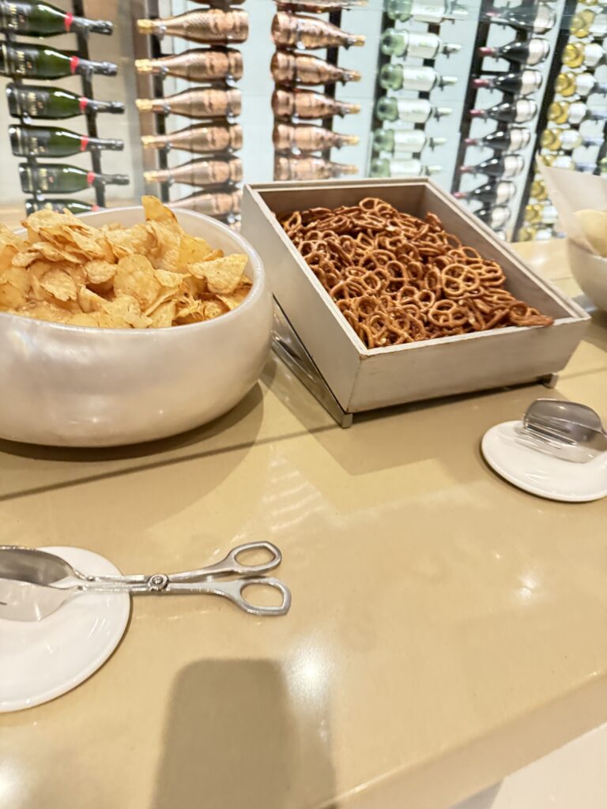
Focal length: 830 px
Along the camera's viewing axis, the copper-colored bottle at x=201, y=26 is 215.1 cm out.
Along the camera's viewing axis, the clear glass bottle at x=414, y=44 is 256.9 cm out.
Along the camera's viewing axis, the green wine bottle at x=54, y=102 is 214.8 cm out.
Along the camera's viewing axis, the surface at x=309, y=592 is 138.1 cm out.
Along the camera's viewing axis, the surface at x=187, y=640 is 131.4 cm out.
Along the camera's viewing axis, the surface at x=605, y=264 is 193.0 cm out.
